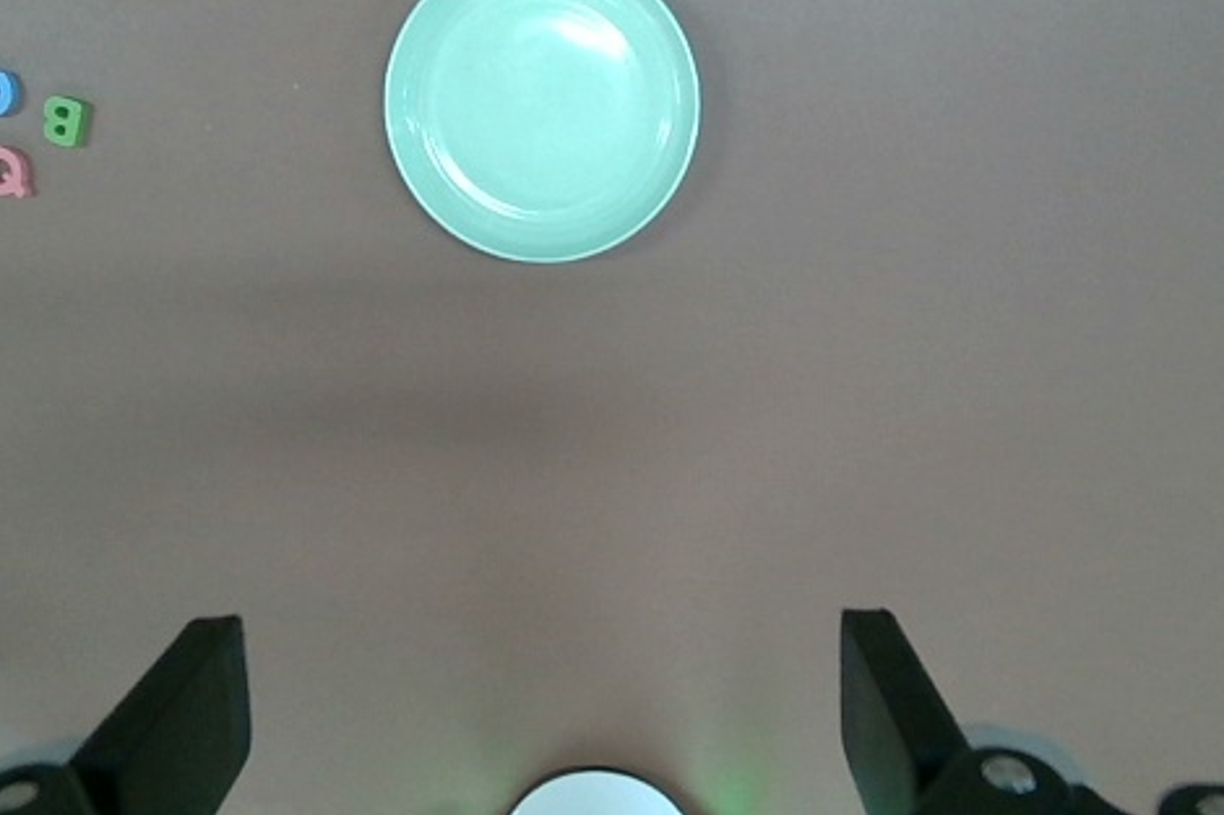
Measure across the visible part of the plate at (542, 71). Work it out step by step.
Physical size ≈ 19.8 cm
Opposite edges: (386, 102), (699, 102)
Size in pixels = 699 - 386 = 313 px
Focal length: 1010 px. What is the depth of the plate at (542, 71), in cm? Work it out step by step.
Distance from the camera = focal length · physical size / size in pixels = 1010 · 19.8 / 313 = 63.9 cm
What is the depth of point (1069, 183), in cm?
65.4
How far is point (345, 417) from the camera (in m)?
0.70
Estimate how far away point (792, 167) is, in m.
0.66
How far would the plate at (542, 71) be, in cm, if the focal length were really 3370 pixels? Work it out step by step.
Distance from the camera = focal length · physical size / size in pixels = 3370 · 19.8 / 313 = 213.2 cm
